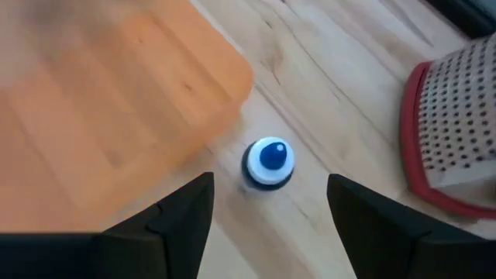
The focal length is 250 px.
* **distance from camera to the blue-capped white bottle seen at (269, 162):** 0.144 metres
